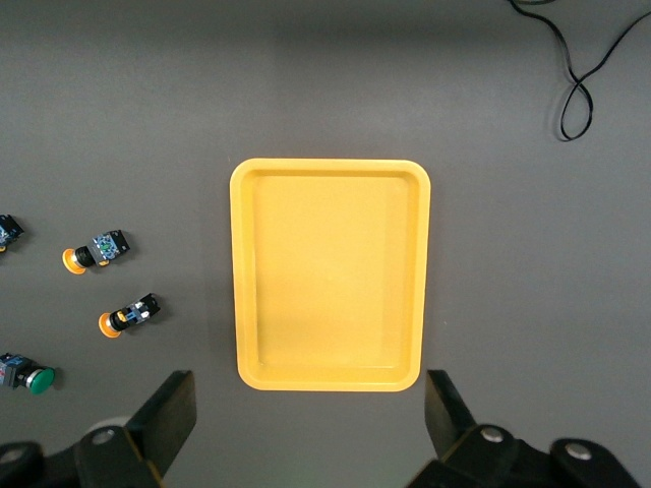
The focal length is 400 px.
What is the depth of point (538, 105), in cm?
52.0
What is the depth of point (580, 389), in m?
0.599
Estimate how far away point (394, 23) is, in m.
0.504
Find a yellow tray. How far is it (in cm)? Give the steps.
Location: (328, 276)
Endpoints: (330, 159), (330, 390)
Size in pixels = 390 − 159 = 231 px
True size ≈ 33.0 cm
Distance = focal length × true size ÷ size in pixels = 400 × 33.0 ÷ 231 = 57.1 cm
